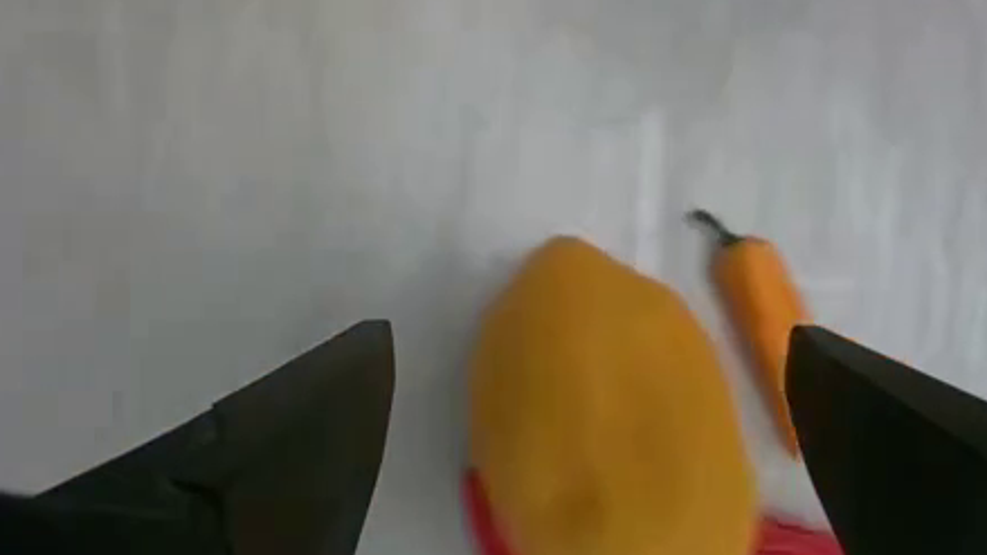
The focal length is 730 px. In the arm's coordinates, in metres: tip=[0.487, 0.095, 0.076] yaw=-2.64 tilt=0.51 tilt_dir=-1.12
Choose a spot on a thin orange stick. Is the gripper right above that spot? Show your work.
Thin orange stick: at (763, 315)
Where the gripper would land: (579, 345)
Offset right in the image ≈ 0.048 m
Offset up in the image ≈ 0.007 m
Image right, in the arm's axes = (cos(yaw), sin(yaw)) = (cos(-2.64), sin(-2.64)) = (-0.877, -0.481)
Image up, in the arm's axes = (-sin(yaw), cos(yaw)) = (0.481, -0.877)
Move = offset right · image right + offset up · image up = 0.048 · (-0.877, -0.481) + 0.007 · (0.481, -0.877) = (-0.039, -0.029) m
New position = tip + move = (0.487, 0.095) + (-0.039, -0.029) = (0.448, 0.066) m
Distance to move = √((-0.039)² + (-0.029)²) = 0.049 m
Lined up (within 0.02 m)? 0.049 ≥ 0.02, so no
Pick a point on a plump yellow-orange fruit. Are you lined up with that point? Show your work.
Plump yellow-orange fruit: at (608, 434)
Where the gripper would land: (579, 345)
Offset right in the image ≈ 0.005 m
Offset up in the image ≈ -0.015 m
Image right, in the arm's axes = (cos(yaw), sin(yaw)) = (cos(-2.64), sin(-2.64)) = (-0.877, -0.481)
Image up, in the arm's axes = (-sin(yaw), cos(yaw)) = (0.481, -0.877)
Move = offset right · image right + offset up · image up = 0.005 · (-0.877, -0.481) + (-0.015) · (0.481, -0.877) = (-0.012, 0.011) m
New position = tip + move = (0.487, 0.095) + (-0.012, 0.011) = (0.475, 0.106) m
Distance to move = √((-0.012)² + 0.011²) = 0.016 m
Lined up (within 0.02 m)? 0.016 < 0.02, so yes
